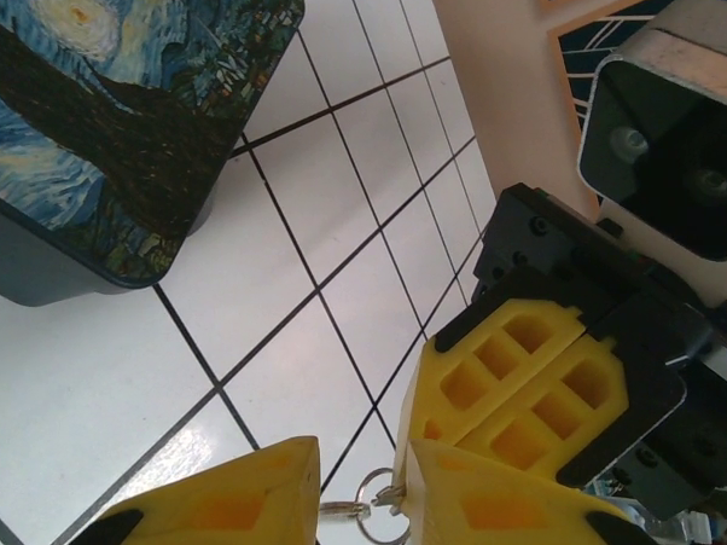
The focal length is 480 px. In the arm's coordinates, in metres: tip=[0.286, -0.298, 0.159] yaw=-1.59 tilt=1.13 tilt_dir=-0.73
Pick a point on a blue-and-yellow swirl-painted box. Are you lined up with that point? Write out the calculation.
Blue-and-yellow swirl-painted box: pixel (105, 127)
Going straight down, the gripper lands at: (41, 445)
Gap right in the image ≈ -0.030 m, ignoring height (the point only appears right of the landing spot because of the viewpoint)
Gap up in the image ≈ 0.089 m
Image right, in the arm's axes = (cos(yaw), sin(yaw)) = (cos(-1.59), sin(-1.59)) = (-0.019, -1.000)
Image up, in the arm's axes = (-sin(yaw), cos(yaw)) = (1.000, -0.019)
Move = gap right × image right + gap up × image up = -0.030 × (-0.019, -1.000) + 0.089 × (1.000, -0.019) = (0.090, 0.028) m
Goal = tip + move = (0.286, -0.298) + (0.090, 0.028) = (0.376, -0.270) m
Length of the move = √(0.090² + 0.028²) = 0.094 m
Lined up (within 0.02 m)? 0.094 ≥ 0.02, so no
